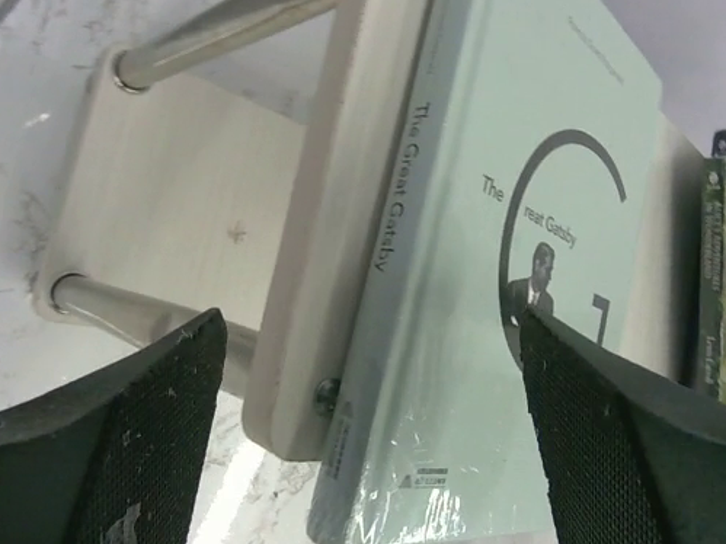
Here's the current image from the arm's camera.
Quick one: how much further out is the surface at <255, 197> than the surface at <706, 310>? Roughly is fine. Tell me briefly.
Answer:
Just about 15 cm.
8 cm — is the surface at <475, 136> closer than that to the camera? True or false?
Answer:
false
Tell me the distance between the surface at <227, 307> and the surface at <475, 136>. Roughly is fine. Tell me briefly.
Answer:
Estimated: 33 cm.
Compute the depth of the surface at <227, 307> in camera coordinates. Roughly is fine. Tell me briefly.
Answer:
Estimated at 47 cm.
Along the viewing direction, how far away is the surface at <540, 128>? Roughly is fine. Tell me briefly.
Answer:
I'd estimate 20 cm.
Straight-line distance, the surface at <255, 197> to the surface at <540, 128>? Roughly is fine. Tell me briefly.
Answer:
Roughly 31 cm in a straight line.
